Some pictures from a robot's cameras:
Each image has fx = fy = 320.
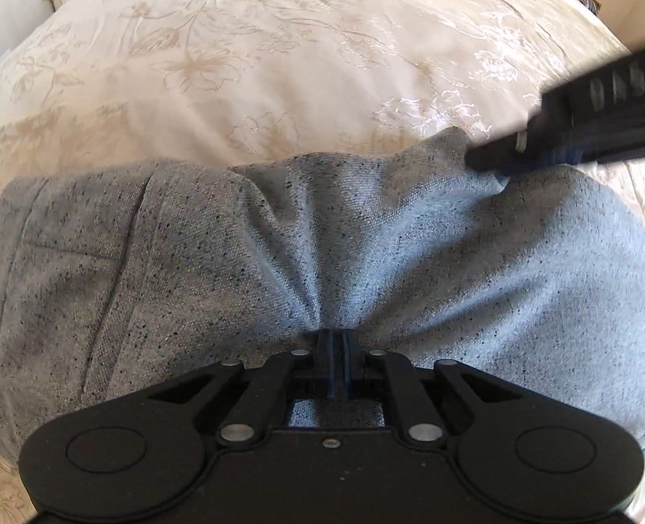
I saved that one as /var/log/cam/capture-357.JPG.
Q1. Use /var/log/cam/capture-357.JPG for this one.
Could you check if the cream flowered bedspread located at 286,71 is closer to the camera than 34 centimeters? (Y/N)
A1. Y

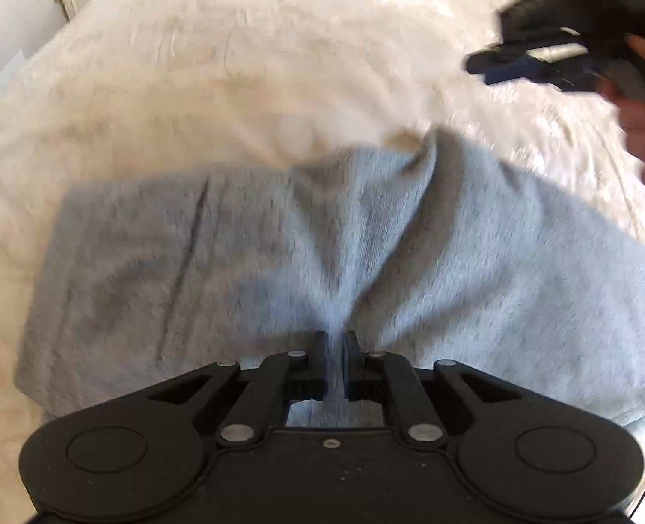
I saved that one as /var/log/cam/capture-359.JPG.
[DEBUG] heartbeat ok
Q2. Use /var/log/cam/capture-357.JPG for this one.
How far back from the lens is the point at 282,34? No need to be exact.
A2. 27 centimeters

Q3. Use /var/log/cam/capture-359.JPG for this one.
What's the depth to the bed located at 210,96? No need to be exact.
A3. 27 centimeters

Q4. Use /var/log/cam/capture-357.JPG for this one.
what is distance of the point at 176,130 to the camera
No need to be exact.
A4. 21 centimeters

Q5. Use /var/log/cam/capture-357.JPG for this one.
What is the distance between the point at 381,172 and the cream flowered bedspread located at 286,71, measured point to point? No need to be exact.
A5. 15 centimeters

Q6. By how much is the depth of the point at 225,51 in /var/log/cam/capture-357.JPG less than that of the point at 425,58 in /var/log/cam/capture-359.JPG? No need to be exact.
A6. 10 centimeters

